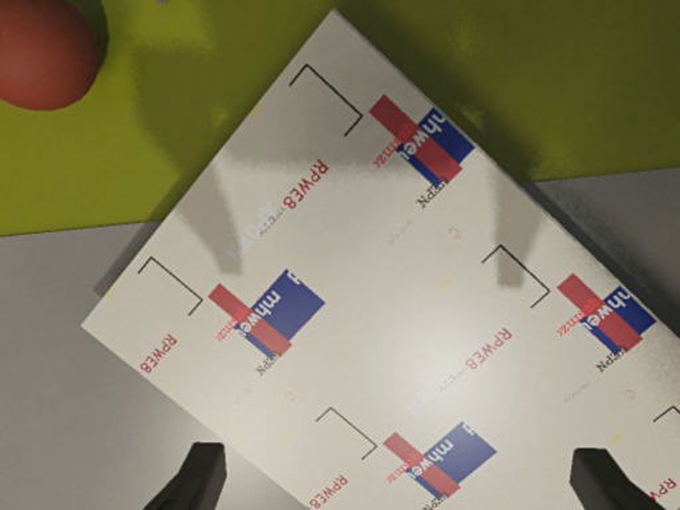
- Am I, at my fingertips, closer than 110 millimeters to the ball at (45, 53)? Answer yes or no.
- No.
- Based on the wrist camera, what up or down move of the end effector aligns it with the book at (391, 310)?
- Up: 17 millimeters.
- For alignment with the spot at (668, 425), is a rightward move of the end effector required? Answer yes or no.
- Yes.
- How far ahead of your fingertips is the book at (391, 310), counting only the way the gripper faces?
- 61 millimeters.
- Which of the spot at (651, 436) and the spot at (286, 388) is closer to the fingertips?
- The spot at (286, 388).
